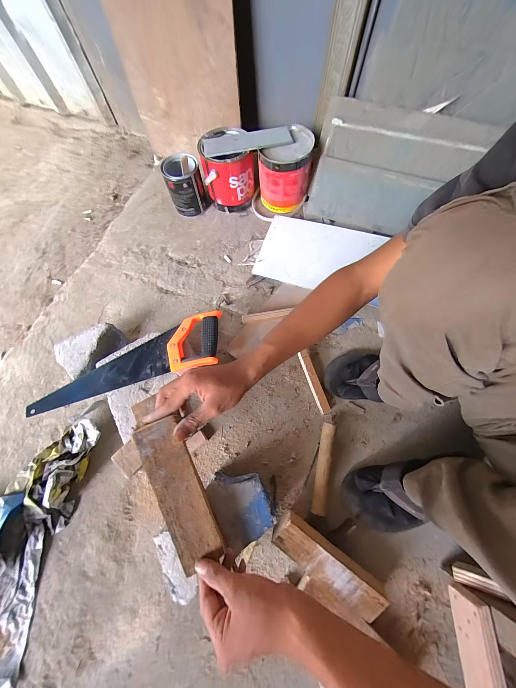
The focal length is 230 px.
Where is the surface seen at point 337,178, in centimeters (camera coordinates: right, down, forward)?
(22.6, -47.1, 65.6)

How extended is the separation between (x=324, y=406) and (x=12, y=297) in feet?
3.17

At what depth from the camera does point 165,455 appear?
11.68 inches

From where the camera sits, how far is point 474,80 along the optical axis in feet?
1.71

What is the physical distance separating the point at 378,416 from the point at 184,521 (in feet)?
1.43

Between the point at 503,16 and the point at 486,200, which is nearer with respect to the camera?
the point at 486,200

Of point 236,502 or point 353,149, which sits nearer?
point 236,502

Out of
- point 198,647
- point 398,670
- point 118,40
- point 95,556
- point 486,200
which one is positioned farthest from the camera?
point 118,40

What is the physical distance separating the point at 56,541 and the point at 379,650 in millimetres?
571

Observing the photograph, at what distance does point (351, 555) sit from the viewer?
0.42 metres

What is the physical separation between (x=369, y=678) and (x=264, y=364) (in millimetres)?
307

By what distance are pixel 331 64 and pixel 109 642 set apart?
4.431 ft

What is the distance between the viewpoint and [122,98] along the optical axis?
2.724ft

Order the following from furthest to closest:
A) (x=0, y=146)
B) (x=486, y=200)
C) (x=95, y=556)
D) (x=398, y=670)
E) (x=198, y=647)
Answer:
(x=0, y=146) > (x=95, y=556) > (x=198, y=647) > (x=398, y=670) > (x=486, y=200)

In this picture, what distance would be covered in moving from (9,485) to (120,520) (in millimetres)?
244

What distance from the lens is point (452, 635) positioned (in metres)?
0.39

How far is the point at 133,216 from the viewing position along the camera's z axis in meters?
0.75

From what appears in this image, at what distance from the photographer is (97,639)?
406 millimetres

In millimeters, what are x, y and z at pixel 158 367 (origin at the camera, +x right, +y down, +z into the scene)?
(-215, 51, 497)

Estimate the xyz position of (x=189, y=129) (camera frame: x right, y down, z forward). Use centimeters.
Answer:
(-22.8, -71.4, 77.1)

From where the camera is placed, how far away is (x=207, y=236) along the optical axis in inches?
28.71

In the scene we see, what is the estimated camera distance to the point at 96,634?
0.41m

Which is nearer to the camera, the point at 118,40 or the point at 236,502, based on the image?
the point at 236,502
